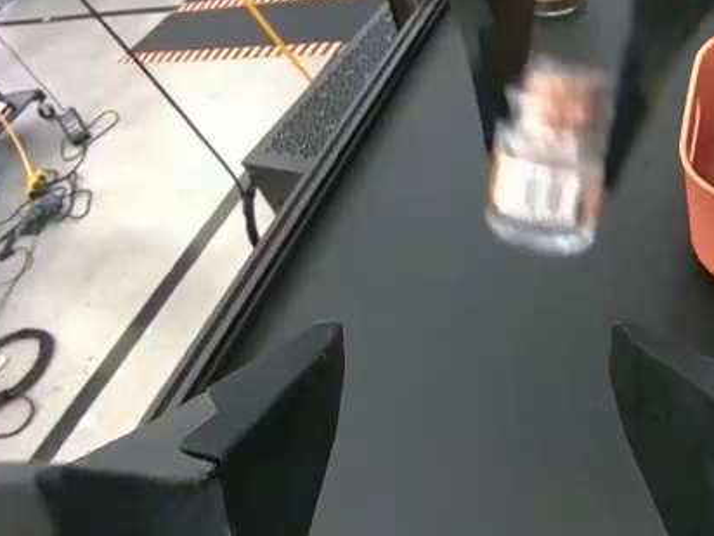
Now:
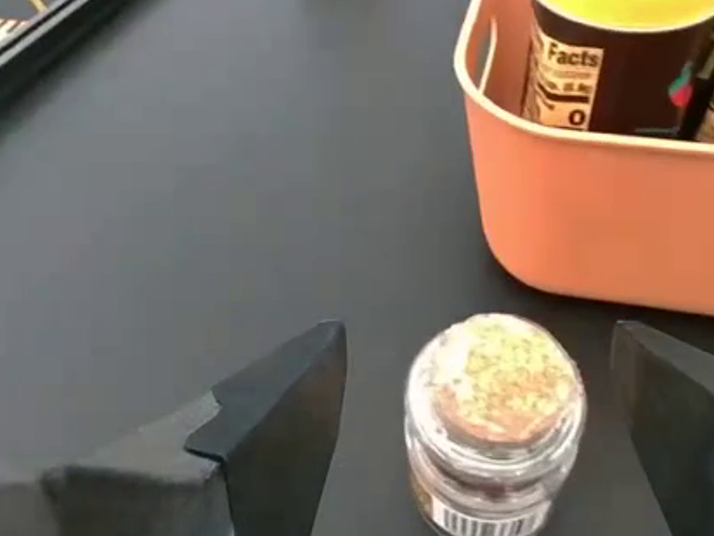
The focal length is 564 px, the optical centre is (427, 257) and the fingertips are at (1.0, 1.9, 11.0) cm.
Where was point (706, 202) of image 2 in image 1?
out of view
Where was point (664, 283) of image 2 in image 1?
out of view
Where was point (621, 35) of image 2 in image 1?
out of view
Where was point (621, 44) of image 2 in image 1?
out of view
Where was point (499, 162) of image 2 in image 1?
[707, 212]
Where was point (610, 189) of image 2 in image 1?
out of view
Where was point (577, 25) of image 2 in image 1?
out of view
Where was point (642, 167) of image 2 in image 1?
out of view
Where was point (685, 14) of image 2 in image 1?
out of view
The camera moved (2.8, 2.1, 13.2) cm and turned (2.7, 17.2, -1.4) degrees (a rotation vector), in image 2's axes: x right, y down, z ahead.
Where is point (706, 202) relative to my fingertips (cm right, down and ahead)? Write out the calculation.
In image 1: out of view, so can't triangulate
Depth ≈ 14.2 cm
Right of the camera = (x - centre x) · depth / focal length = (706 - 427) · 14.2 / 564 = 7.0 cm
Down from the camera = (y - centre y) · depth / focal length = (202 - 257) · 14.2 / 564 = -1.4 cm
From the fingertips = (right, down, depth) - fingertips = (7.0, -1.4, 14.2) - (1.0, 1.9, 11.0) = (6.0, -3.3, 3.2) cm
Is that point where the fingertips would close? no
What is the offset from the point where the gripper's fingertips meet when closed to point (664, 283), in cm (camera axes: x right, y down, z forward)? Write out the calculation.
In image 1: out of view, so can't triangulate
Depth ≈ 17.4 cm
Right of the camera = (x - centre x) · depth / focal length = (664 - 427) · 17.4 / 564 = 7.3 cm
Down from the camera = (y - centre y) · depth / focal length = (283 - 257) · 17.4 / 564 = 0.8 cm
From the fingertips = (right, down, depth) - fingertips = (7.3, 0.8, 17.4) - (1.0, 1.9, 11.0) = (6.3, -1.1, 6.4) cm
Is that point where the fingertips would close? no
